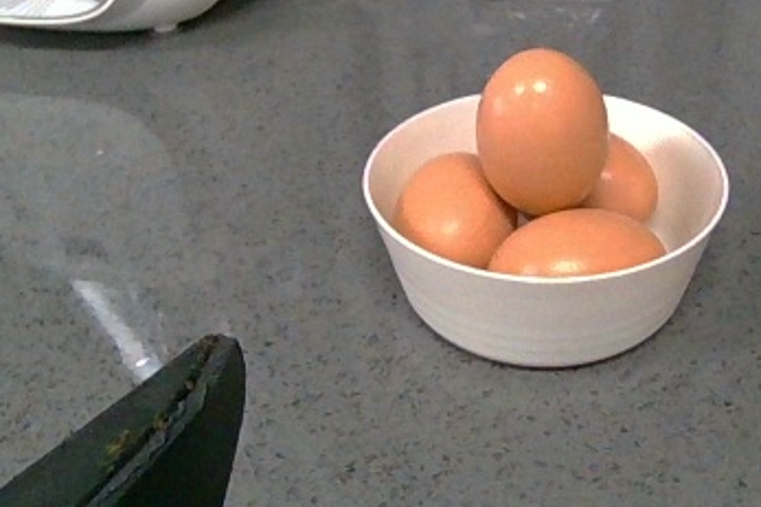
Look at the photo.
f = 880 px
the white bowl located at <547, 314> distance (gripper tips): 6in.
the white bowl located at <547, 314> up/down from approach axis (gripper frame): 4in down.
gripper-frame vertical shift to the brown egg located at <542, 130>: 2in down.
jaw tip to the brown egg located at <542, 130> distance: 7in.
